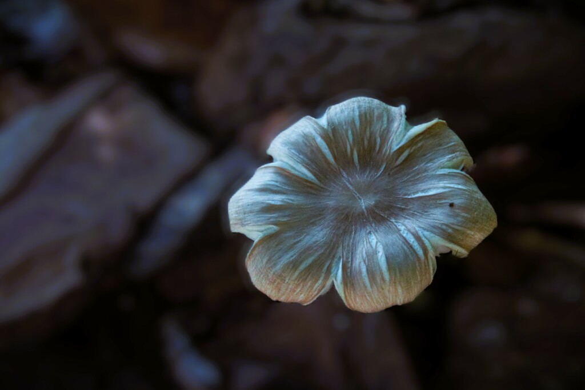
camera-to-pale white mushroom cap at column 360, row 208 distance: 6 inches.
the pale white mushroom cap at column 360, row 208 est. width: 2 inches.
